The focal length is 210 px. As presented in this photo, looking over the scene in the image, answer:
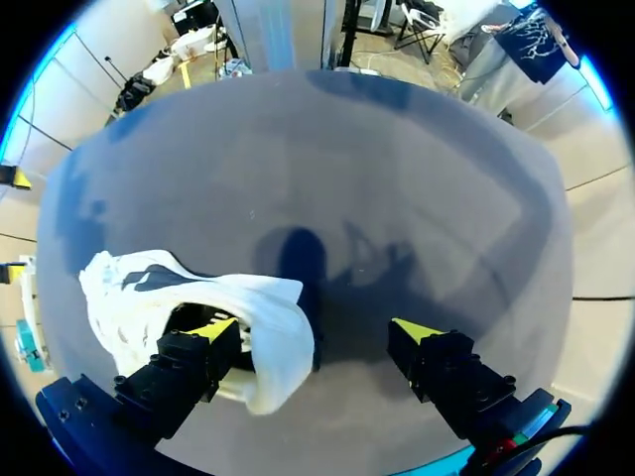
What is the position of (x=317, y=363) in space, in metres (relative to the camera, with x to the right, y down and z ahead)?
(0.001, 0.122, 0.188)

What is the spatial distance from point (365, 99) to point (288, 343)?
28.3 cm

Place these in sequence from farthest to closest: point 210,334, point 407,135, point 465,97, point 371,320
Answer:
point 465,97
point 407,135
point 371,320
point 210,334

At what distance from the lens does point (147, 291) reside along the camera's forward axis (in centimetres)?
11.3

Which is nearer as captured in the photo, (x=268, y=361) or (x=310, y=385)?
(x=268, y=361)

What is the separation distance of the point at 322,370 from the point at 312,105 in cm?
30.4

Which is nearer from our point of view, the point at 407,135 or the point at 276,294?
the point at 276,294

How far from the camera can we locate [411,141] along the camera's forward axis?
21.8 centimetres

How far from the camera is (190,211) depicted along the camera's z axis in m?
0.203

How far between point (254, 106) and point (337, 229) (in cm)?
19.1

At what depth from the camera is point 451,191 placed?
0.212 metres

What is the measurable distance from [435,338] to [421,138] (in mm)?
243

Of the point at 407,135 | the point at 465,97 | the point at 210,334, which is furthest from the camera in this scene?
the point at 465,97

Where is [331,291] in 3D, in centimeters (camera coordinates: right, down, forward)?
(1.6, 4.6, 19.7)

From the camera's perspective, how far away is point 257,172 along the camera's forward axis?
0.686ft

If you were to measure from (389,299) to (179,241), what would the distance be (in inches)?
9.23

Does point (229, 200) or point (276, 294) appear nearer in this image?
point (276, 294)

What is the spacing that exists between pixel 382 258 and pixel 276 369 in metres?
0.149

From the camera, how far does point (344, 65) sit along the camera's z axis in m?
0.883

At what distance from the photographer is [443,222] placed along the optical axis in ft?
0.680

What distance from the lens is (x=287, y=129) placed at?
216 mm

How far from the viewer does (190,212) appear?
20.3 centimetres

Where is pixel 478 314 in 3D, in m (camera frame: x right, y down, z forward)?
(0.207, 0.091, 0.195)
